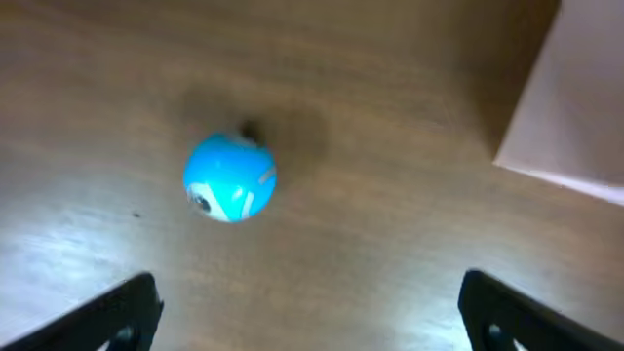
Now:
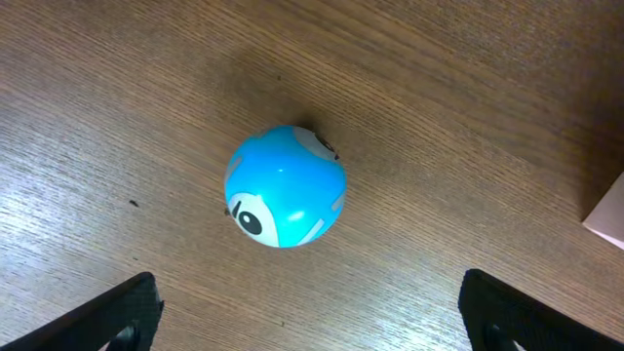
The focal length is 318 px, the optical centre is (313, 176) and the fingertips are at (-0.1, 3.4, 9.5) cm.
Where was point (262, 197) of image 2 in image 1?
[208, 184]
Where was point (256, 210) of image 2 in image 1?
[205, 194]
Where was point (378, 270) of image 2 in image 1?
[331, 233]
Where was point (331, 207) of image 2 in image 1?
[257, 181]
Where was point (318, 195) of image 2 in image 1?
[246, 174]
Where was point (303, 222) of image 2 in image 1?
[242, 197]
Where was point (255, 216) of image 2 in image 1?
[205, 199]
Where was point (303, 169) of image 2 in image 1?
[231, 158]
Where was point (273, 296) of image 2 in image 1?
[253, 270]
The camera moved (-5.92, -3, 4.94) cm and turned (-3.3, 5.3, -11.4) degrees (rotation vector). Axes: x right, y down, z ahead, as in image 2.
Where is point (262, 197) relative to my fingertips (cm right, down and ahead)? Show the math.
Same point in image 1: (208, 184)
Lens distortion: small
Corrected for the turn = (208, 184) rotated by (3.3, -5.3, 11.4) degrees = (177, 141)
Shift in x = 177 - 262 = -85 px
Pixels from centre = 177 - 313 = -136 px
Depth = (focal length · move right - pixels from centre · move ahead) / shift = (318 · (-5.92) - (-136) · 4.94) / (-85) = (-1882.56 - (-671.84)) / (-85) = -1210.72 / (-85) = 14.2 cm
Right of the camera = (x - centre x) · depth / focal length = (262 - 313) · 14.2 / 318 = -2.3 cm
Down from the camera = (y - centre y) · depth / focal length = (197 - 176) · 14.2 / 318 = 0.9 cm
Offset = (right, down, depth) - fingertips = (-2.3, 0.9, 14.2) - (-0.1, 3.4, 9.5) = (-2.2, -2.5, 4.7) cm
Between the fingers? no
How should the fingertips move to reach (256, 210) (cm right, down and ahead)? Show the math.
Same point in image 1: (205, 194)
Lens distortion: small
Corrected for the turn = (205, 194) rotated by (3.3, -5.3, 11.4) degrees = (172, 151)
Shift in x = 172 - 256 = -84 px
Pixels from centre = 172 - 313 = -141 px
Depth = (focal length · move right - pixels from centre · move ahead) / shift = (318 · (-5.92) - (-141) · 4.94) / (-84) = (-1882.56 - (-696.54)) / (-84) = -1186.02 / (-84) = 14.1 cm
Right of the camera = (x - centre x) · depth / focal length = (256 - 313) · 14.1 / 318 = -2.5 cm
Down from the camera = (y - centre y) · depth / focal length = (210 - 176) · 14.1 / 318 = 1.5 cm
Offset = (right, down, depth) - fingertips = (-2.5, 1.5, 14.1) - (-0.1, 3.4, 9.5) = (-2.4, -1.9, 4.6) cm
Between the fingers? no
